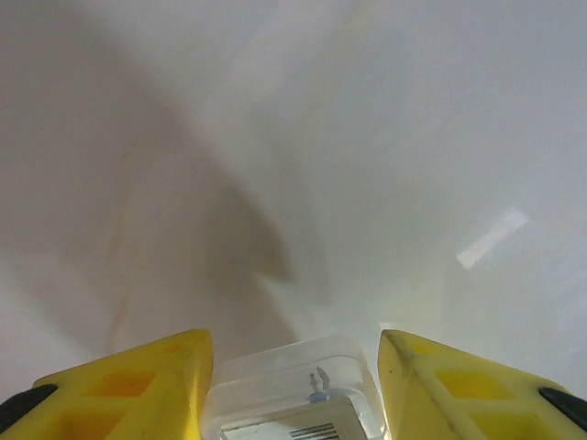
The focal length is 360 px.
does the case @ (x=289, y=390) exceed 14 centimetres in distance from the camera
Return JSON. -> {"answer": false}
